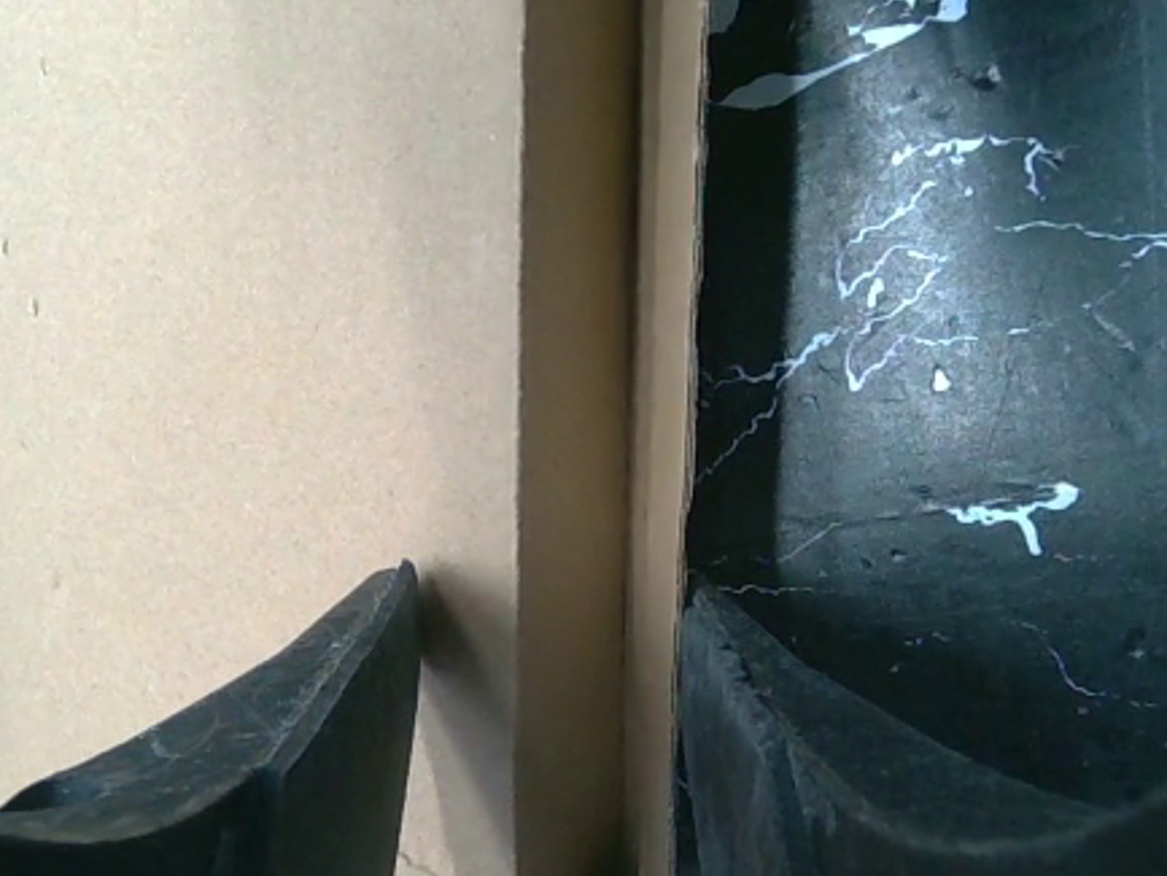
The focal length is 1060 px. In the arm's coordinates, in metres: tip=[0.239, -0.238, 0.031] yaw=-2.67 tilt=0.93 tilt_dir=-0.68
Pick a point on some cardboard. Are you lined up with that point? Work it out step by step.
Cardboard: at (300, 114)
Spot straight below the gripper: (547, 607)
Offset right in the image ≈ -0.036 m
Offset up in the image ≈ 0.070 m
Image right, in the arm's axes = (cos(yaw), sin(yaw)) = (cos(-2.67), sin(-2.67)) = (-0.891, -0.454)
Image up, in the arm's axes = (-sin(yaw), cos(yaw)) = (0.454, -0.891)
Move = offset right · image right + offset up · image up = -0.036 · (-0.891, -0.454) + 0.070 · (0.454, -0.891) = (0.064, -0.046) m
Target = tip + move = (0.239, -0.238) + (0.064, -0.046) = (0.303, -0.284) m
Length of the move = √(0.064² + (-0.046)²) = 0.079 m
Lined up (within 0.02 m)? 0.079 ≥ 0.02, so no
